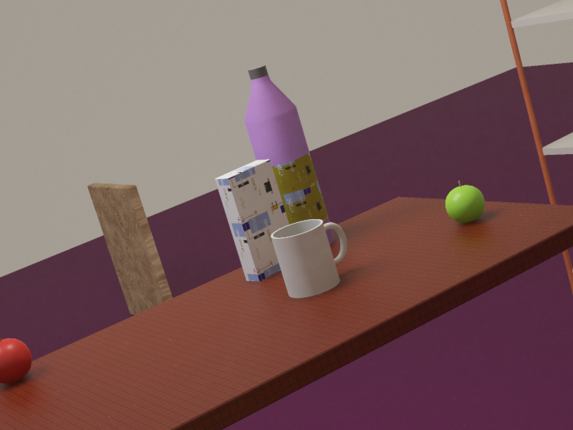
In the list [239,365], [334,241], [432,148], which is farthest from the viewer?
[432,148]

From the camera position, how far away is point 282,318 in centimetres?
165.9

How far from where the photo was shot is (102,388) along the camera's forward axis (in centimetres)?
159.3

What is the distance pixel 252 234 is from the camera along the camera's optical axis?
186.7cm

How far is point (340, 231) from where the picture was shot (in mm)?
1774

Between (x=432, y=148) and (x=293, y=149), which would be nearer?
(x=293, y=149)

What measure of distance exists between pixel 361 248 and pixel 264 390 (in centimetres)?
50.3

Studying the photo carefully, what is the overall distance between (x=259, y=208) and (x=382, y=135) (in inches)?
201.24

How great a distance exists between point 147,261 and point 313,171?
98.08 inches

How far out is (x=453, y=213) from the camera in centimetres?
184.1

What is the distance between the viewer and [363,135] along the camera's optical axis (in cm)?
711.0

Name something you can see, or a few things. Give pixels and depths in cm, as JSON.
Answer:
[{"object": "bottle", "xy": [283, 149], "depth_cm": 192.0}, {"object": "box", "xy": [253, 216], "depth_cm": 186.9}]

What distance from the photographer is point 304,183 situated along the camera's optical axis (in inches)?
76.34

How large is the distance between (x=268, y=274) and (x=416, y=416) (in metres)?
1.25

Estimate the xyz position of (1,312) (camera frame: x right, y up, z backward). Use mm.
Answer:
(-1287, -442, -5394)

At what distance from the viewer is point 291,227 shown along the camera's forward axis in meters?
1.77

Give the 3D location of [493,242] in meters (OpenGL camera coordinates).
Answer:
(0.298, -0.040, -1.718)

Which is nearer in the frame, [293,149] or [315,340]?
[315,340]
